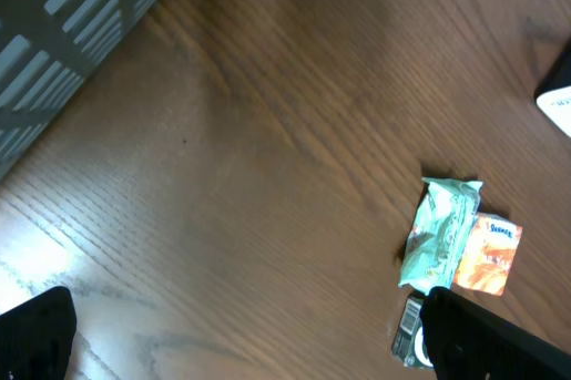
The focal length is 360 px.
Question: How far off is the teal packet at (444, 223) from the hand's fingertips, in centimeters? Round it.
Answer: around 30 cm

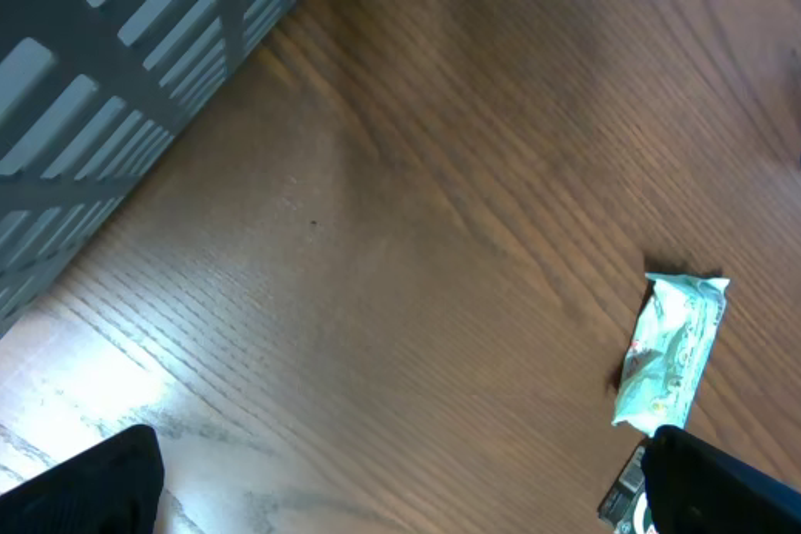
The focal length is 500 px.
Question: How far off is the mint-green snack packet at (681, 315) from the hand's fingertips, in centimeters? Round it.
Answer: around 30 cm

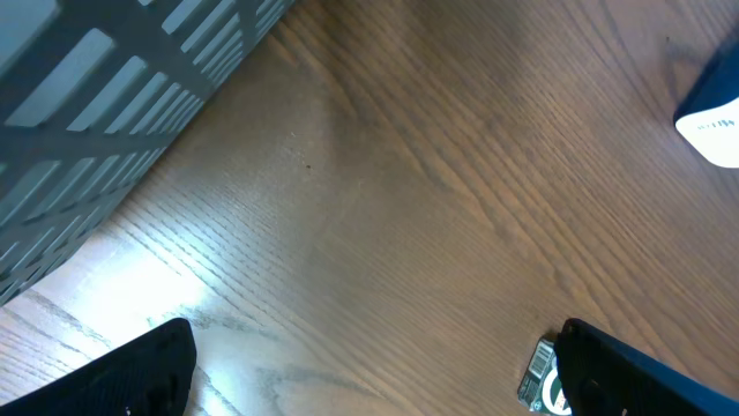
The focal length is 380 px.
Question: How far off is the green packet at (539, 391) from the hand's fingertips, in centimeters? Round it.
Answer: around 34 cm

